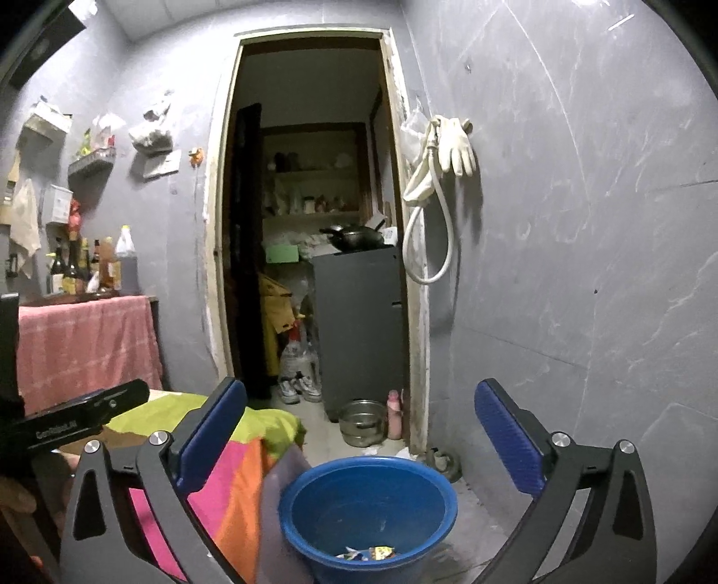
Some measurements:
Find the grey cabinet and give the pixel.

359,324

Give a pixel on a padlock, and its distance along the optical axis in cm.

I can't answer that: there isn't a padlock in the photo.

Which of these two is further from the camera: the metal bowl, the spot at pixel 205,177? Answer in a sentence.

The metal bowl is more distant.

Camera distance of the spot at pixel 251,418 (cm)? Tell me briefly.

41.2 cm from the camera.

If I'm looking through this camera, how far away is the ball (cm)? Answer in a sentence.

I don't see the ball anywhere in the frame.

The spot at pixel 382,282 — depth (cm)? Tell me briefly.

About 129.4 cm.

